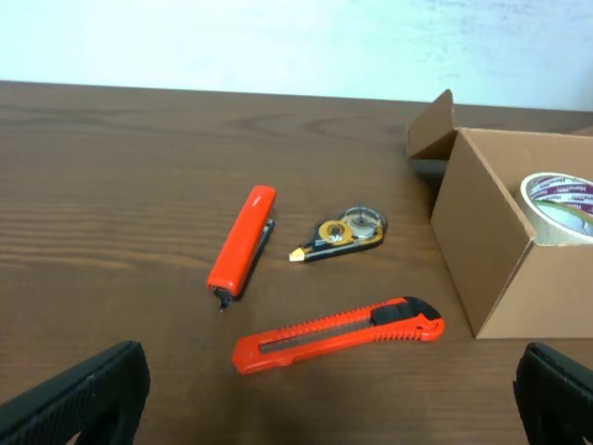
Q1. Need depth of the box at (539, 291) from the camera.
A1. 25.1 cm.

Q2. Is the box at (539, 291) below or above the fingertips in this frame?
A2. Above.

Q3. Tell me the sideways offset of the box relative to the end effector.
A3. 13.3 cm right.

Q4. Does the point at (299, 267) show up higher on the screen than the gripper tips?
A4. Yes.

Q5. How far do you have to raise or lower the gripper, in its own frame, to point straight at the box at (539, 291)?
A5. 7.7 cm down.

